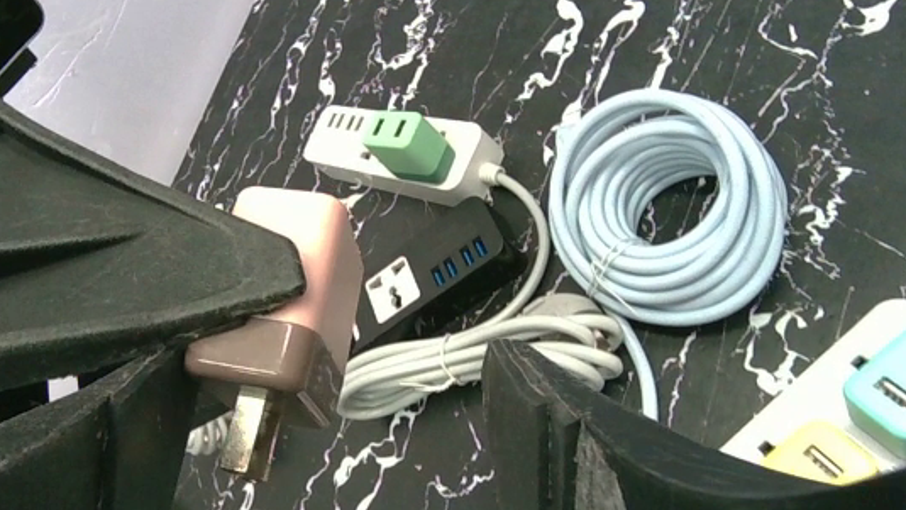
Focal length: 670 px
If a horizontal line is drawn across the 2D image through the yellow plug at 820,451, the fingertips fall above it.
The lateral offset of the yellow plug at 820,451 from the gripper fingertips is 15.9 cm to the right.
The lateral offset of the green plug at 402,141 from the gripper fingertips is 2.8 cm to the right.
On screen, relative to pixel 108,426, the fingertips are higher.
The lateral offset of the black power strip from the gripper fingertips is 6.3 cm to the right.
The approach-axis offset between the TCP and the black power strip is 17.6 cm.
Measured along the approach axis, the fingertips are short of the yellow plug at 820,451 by 1.2 cm.
